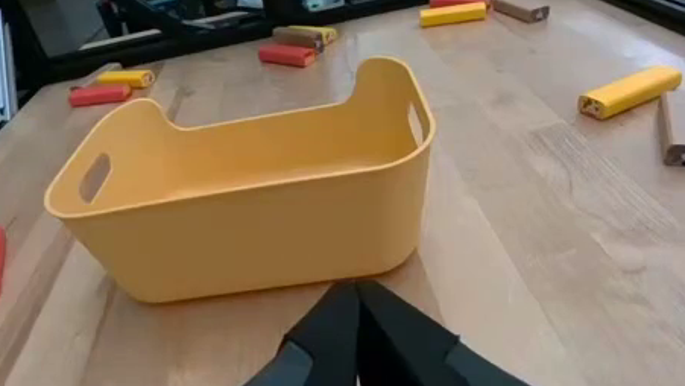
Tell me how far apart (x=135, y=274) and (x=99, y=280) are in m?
0.072

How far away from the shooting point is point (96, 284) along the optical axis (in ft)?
0.978

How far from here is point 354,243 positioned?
0.246m

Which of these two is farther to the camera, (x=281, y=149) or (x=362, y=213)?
(x=281, y=149)

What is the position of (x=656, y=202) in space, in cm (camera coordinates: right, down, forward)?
(17.8, 0.6, 28.8)

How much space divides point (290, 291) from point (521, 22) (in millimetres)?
447

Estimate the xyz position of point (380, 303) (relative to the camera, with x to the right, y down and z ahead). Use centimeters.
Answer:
(0.7, 2.0, 9.0)

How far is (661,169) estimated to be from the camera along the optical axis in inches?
12.32

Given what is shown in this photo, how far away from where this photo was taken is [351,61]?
1.808ft

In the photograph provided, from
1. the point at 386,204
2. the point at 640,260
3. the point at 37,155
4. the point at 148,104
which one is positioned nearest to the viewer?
the point at 386,204

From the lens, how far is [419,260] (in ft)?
0.904

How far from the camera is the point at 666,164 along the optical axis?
12.45 inches

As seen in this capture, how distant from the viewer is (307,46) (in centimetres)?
58.5

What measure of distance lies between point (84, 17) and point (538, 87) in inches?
192.83

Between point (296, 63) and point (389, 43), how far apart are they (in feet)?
0.362

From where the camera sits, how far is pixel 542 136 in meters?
0.364

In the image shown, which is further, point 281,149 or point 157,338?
point 281,149

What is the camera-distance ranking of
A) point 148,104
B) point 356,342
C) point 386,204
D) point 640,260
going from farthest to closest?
point 148,104 > point 640,260 > point 386,204 > point 356,342

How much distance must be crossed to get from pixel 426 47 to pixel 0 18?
53.7 cm

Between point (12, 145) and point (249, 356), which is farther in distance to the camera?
point (12, 145)

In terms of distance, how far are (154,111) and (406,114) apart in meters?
0.173

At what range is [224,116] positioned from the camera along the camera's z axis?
481mm

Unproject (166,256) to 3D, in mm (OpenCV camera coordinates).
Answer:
(-90, 32, 242)
